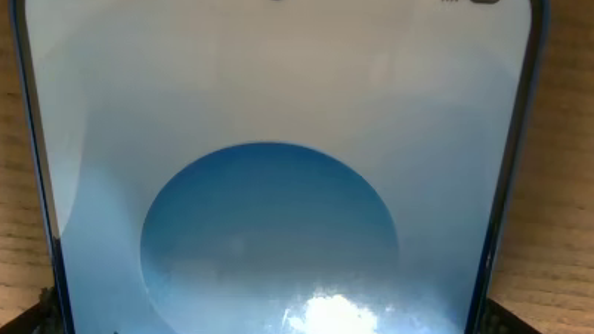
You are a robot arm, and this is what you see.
1. What distance separates the spot at <349, 73> from the camera?
around 68 mm
2. How much distance lies between the spot at <349, 55> and the spot at <271, 67>, point to point?
around 11 mm
3. Please report the distance between the lens and the spot at <300, 3>.
around 64 mm
4. How far does the camera sit from the spot at <349, 55>?
around 67 mm
5. How far back from the lens is the spot at <271, 67>?
around 67 mm
6. how far away is the spot at <265, 231> from the spot at <300, 3>
around 35 mm
7. The spot at <219, 62> to the spot at <80, 157>, how far?
around 27 mm
